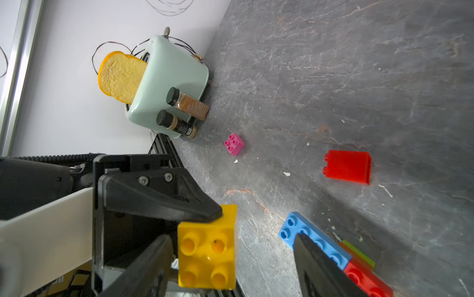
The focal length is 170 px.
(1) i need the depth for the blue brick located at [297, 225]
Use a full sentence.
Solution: The camera is separated from the blue brick located at [297, 225] by 0.183 m.
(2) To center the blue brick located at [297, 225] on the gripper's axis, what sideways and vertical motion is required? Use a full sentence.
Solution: To line the gripper up with the blue brick located at [297, 225] in its own frame, it should move 0.071 m to the right and 0.065 m down.
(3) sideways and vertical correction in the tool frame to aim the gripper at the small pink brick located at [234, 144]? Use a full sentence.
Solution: Aligning the claw with the small pink brick located at [234, 144] in gripper coordinates takes 0.002 m to the right and 0.058 m down.
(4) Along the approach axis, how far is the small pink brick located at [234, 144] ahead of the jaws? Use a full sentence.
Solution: Only counting the approach direction, the small pink brick located at [234, 144] is forward of the fingertip plane by 0.242 m.
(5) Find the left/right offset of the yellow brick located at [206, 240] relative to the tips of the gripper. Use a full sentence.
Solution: The left/right gap between the gripper fingers and the yellow brick located at [206, 240] measures 0.015 m to the left.
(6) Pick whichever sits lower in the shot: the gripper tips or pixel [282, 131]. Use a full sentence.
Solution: The gripper tips are lower in the shot.
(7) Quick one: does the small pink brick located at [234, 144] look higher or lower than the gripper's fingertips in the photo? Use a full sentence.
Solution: In the photo, the small pink brick located at [234, 144] appears higher than the gripper's fingertips.
